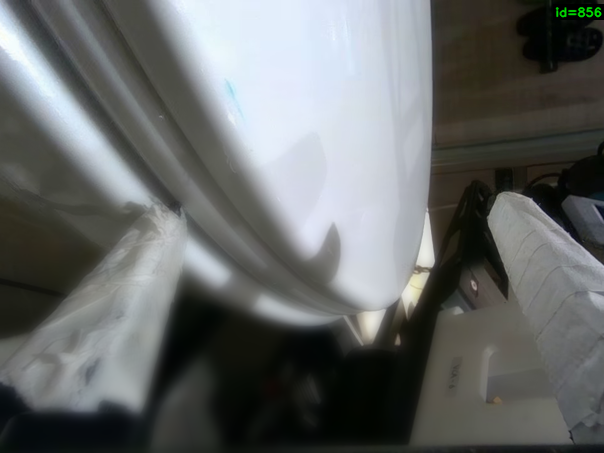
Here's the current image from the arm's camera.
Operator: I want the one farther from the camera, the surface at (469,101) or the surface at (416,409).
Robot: the surface at (469,101)
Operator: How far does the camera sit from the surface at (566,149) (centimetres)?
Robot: about 133 centimeters
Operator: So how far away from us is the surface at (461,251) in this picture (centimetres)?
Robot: about 48 centimeters
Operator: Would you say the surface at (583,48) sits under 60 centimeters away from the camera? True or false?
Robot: false
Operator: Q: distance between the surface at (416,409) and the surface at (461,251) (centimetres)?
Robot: about 21 centimeters
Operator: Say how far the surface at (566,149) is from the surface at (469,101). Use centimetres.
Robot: about 37 centimeters
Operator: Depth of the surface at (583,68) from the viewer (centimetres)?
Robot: about 132 centimeters
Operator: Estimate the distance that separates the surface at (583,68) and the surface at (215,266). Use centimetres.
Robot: about 161 centimeters
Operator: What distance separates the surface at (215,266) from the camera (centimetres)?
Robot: about 14 centimeters
